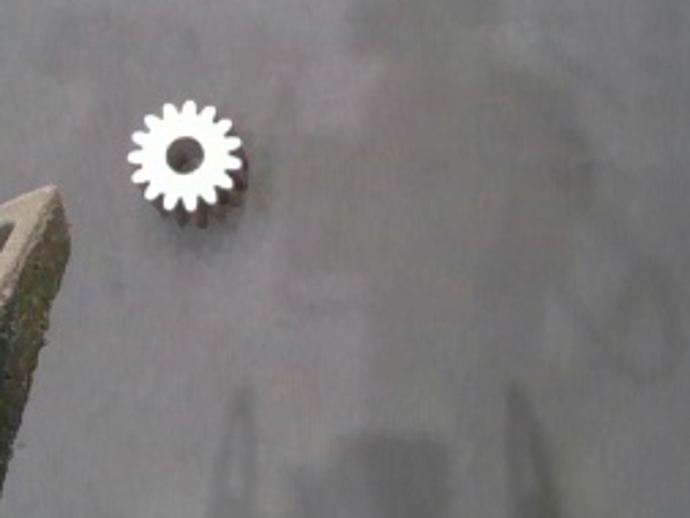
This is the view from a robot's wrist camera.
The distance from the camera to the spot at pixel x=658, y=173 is 0.35 metres.
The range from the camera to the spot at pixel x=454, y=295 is 0.34 metres.
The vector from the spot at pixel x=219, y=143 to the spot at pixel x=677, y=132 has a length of 0.18 metres.
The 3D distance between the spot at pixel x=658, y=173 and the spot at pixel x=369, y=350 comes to 0.13 metres.
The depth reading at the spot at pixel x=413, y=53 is 0.36 metres.
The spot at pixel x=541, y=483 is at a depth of 0.33 metres.
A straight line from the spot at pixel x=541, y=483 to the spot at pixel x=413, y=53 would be 0.17 metres long.
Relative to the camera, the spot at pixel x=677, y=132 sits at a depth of 0.35 metres.
